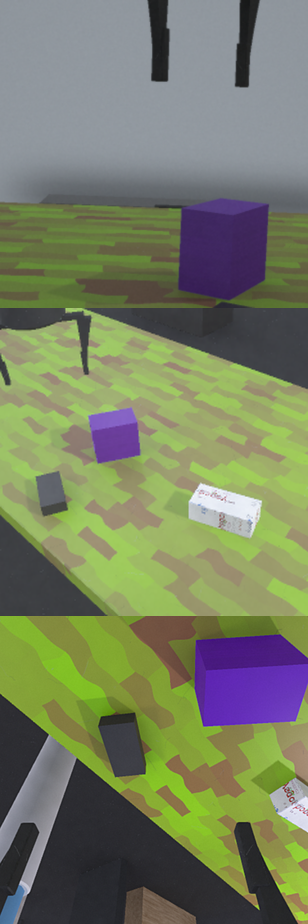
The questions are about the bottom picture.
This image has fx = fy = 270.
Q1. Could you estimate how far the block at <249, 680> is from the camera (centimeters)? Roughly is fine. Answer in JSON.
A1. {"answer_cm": 17}

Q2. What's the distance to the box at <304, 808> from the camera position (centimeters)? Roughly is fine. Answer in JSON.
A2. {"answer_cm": 30}

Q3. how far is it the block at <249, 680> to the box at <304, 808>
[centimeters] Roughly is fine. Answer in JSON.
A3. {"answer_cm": 20}

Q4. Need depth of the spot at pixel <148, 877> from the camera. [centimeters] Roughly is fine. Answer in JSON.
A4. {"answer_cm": 217}

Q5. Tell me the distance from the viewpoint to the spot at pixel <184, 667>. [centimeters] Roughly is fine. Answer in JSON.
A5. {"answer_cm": 22}

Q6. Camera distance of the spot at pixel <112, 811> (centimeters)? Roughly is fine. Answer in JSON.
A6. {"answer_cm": 160}

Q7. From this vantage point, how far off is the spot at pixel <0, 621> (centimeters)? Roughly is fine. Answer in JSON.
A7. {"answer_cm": 20}

